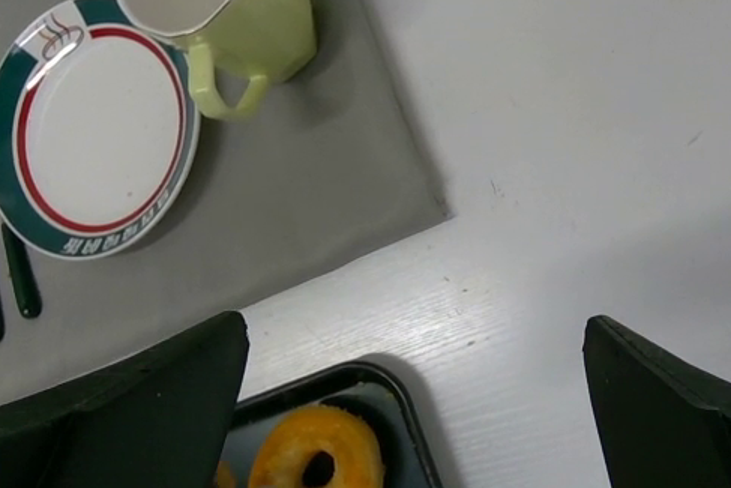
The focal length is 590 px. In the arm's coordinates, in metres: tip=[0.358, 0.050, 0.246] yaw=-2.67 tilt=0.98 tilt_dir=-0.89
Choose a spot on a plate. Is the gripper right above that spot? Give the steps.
Plate: at (89, 125)
Spot straight below the gripper: (537, 312)
Gap right in the picture: about -0.339 m
Gap up in the picture: about 0.141 m
Picture right, in the arm's axes = (cos(yaw), sin(yaw)) = (cos(-2.67), sin(-2.67)) = (-0.891, -0.454)
Picture up, in the arm's axes = (-sin(yaw), cos(yaw)) = (0.454, -0.891)
Move = gap right * picture right + gap up * picture up = -0.339 * (-0.891, -0.454) + 0.141 * (0.454, -0.891) = (0.366, 0.028) m
Goal = tip + move = (0.358, 0.050) + (0.366, 0.028) = (0.724, 0.078) m
Length of the move = sqrt(0.366^2 + 0.028^2) = 0.367 m
Lined up (within 0.02 m)? 0.367 >= 0.02, so no
